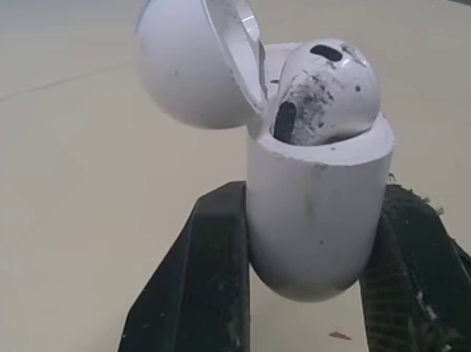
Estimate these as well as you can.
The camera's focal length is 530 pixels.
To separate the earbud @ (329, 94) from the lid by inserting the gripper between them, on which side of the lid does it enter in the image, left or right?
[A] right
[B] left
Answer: A
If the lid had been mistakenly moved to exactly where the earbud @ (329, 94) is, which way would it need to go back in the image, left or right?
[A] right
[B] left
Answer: B
